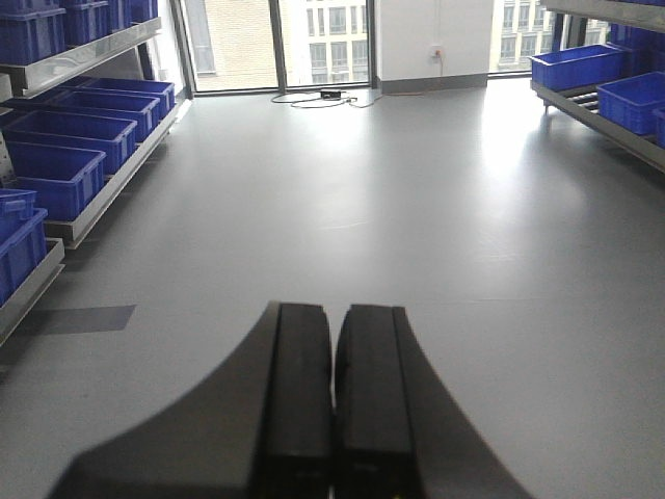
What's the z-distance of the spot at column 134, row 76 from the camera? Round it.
Roughly 3.28m from the viewpoint.
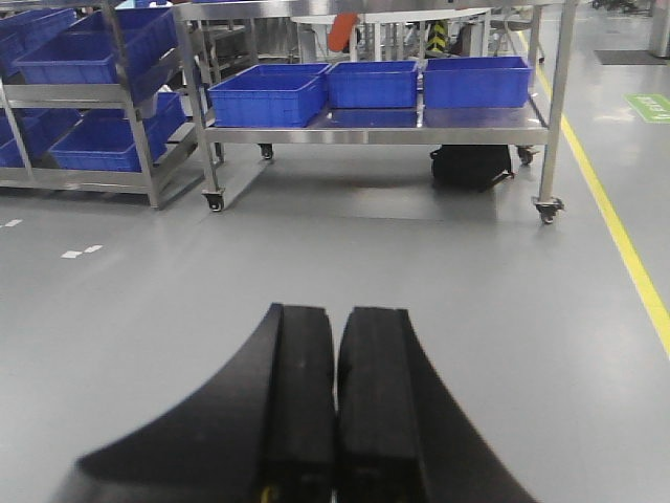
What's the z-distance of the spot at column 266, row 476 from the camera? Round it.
Roughly 0.07m from the viewpoint.
